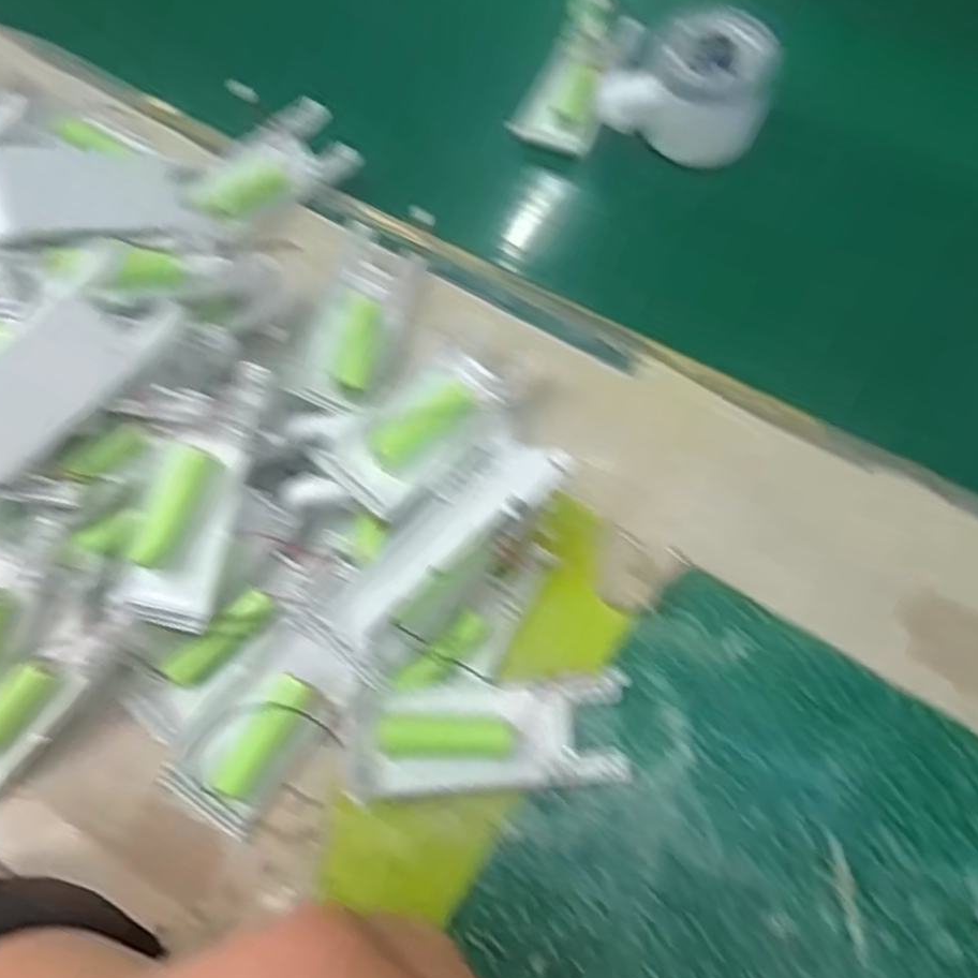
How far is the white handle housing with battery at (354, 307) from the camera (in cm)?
37.4
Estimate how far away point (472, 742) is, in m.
0.292
